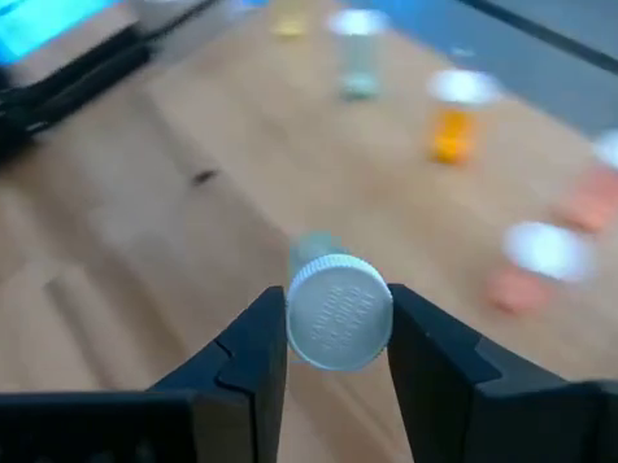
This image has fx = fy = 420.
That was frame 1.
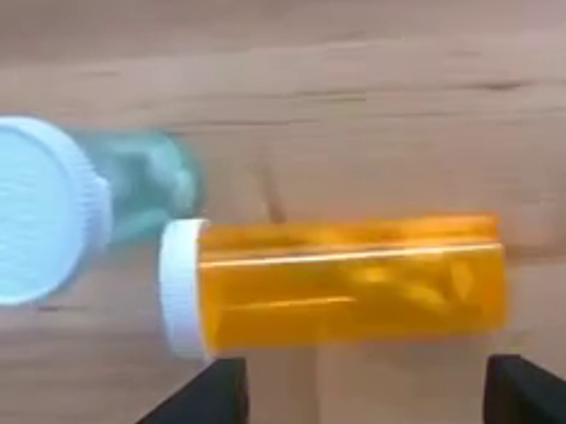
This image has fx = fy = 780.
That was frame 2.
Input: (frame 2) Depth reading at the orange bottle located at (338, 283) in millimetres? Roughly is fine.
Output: Estimated at 146 millimetres.
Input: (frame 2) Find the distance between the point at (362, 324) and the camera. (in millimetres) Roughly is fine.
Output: It's roughly 148 millimetres from the lens.
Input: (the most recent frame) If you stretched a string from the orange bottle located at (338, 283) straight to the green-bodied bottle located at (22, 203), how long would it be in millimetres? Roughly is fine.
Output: Close to 61 millimetres.
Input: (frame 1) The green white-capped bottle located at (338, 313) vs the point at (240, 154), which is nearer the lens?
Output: The green white-capped bottle located at (338, 313).
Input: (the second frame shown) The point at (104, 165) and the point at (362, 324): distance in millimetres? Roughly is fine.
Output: Around 58 millimetres, point to point.
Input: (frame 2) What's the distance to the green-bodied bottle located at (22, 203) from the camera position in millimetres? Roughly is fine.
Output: 108 millimetres, roughly.
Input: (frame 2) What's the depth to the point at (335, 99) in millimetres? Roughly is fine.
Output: Depth: 162 millimetres.
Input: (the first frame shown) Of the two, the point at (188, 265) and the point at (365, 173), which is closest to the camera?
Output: The point at (365, 173) is closer.
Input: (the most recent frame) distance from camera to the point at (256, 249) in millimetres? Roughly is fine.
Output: The depth is 148 millimetres.
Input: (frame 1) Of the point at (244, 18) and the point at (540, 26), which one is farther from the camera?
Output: The point at (540, 26) is farther.
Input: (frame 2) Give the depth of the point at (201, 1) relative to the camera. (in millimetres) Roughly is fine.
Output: About 166 millimetres.
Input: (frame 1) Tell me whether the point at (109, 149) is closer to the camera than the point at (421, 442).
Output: no
